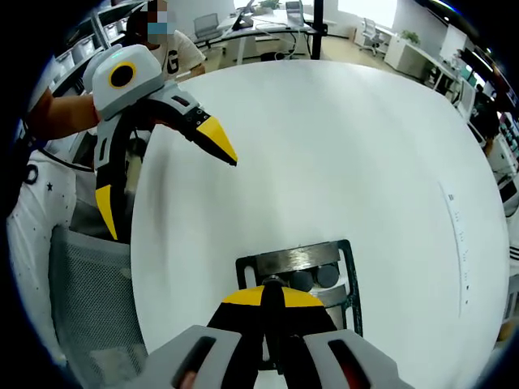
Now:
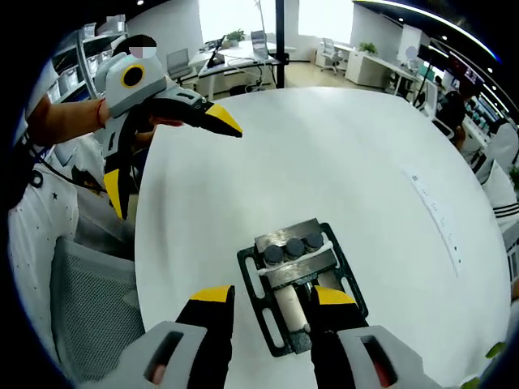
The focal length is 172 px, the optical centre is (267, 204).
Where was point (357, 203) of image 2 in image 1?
[385, 220]
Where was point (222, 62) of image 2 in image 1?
[250, 26]
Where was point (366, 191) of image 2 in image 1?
[398, 207]
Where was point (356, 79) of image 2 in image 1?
[395, 64]
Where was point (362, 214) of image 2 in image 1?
[388, 236]
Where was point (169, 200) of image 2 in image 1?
[172, 184]
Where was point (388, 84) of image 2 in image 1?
[427, 77]
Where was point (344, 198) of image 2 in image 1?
[372, 213]
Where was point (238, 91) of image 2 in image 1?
[269, 57]
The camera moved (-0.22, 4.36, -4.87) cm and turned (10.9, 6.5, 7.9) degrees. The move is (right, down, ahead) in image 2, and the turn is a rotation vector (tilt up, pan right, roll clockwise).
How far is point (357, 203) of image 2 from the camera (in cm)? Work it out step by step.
Same point in image 1: (385, 220)
Lens distortion: too large to triangulate
Estimated depth ≈ 26.1 cm
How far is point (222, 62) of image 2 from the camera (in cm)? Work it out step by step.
Same point in image 1: (250, 26)
Lens distortion: too large to triangulate
Estimated depth ≈ 46.7 cm
